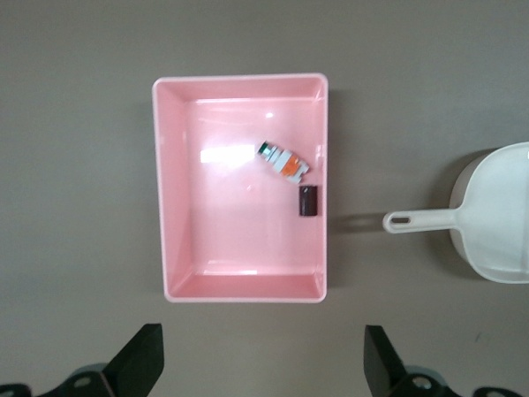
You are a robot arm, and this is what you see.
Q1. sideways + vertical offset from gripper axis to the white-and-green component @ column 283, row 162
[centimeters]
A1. Right by 0.6 cm; up by 11.5 cm

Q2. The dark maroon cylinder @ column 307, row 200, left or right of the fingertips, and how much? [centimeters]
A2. Right by 4.6 cm

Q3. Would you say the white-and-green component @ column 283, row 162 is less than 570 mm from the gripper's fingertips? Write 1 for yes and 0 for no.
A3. 1

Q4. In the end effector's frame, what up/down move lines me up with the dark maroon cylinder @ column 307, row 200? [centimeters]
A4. Up by 5.3 cm

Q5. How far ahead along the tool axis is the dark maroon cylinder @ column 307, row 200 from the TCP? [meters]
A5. About 0.397 m

